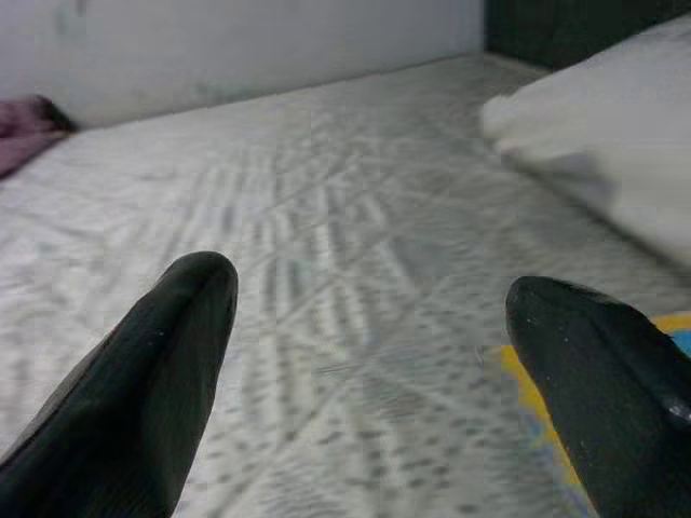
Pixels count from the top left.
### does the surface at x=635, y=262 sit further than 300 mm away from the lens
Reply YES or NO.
YES

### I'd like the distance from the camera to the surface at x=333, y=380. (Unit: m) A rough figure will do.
Close to 0.35 m.

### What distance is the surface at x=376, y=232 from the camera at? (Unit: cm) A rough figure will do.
The camera is 53 cm from the surface at x=376, y=232.

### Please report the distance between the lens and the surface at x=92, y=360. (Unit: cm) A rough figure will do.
I'd say 6 cm.

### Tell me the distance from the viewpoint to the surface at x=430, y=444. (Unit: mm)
I'd say 288 mm.

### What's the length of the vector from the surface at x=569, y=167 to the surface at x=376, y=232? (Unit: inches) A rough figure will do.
I get 9 in.

